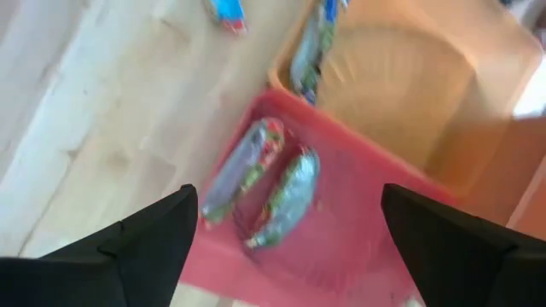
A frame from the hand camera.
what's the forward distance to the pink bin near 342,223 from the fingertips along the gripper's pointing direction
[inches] 7.8 inches
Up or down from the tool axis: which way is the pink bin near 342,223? down
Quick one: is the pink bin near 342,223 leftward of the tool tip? no
